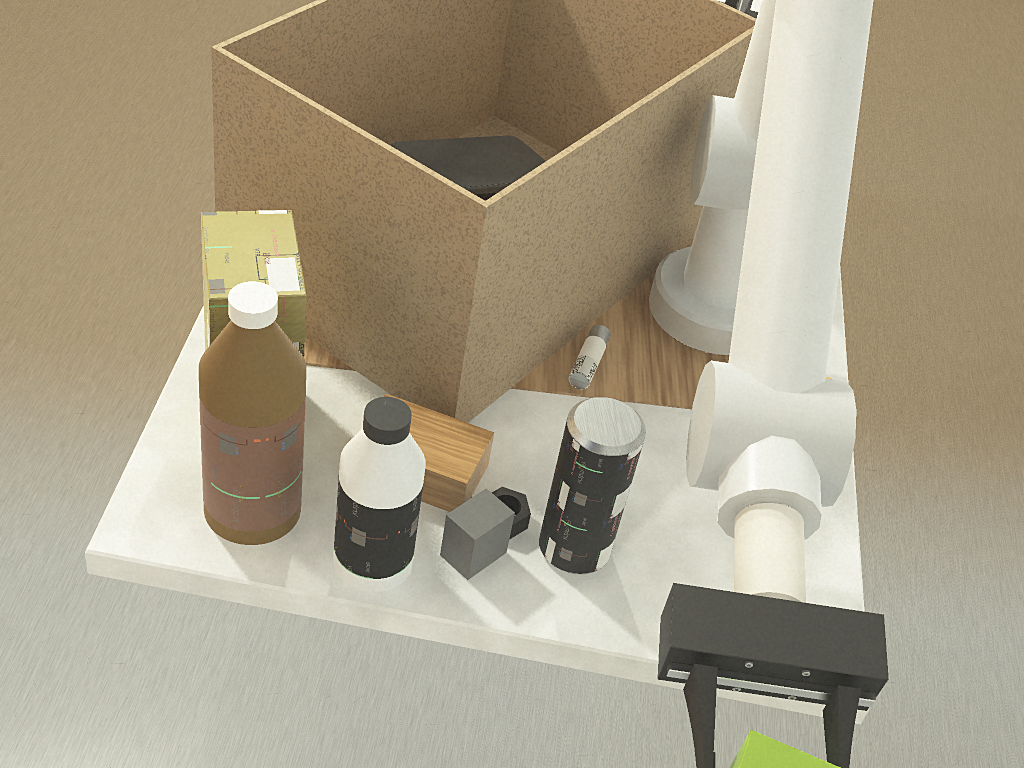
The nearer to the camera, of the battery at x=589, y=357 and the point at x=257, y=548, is the point at x=257, y=548.
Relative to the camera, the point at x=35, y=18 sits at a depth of 309.7 cm.
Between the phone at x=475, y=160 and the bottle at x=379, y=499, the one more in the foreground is the bottle.
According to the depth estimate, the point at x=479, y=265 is 92.1 cm from the camera.
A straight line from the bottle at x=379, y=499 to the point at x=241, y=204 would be 32.2 cm long.
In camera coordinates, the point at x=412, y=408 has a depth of 100.5 cm.
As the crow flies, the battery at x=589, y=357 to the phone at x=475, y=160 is 21.2 cm.
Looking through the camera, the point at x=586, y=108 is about 128.3 cm away.
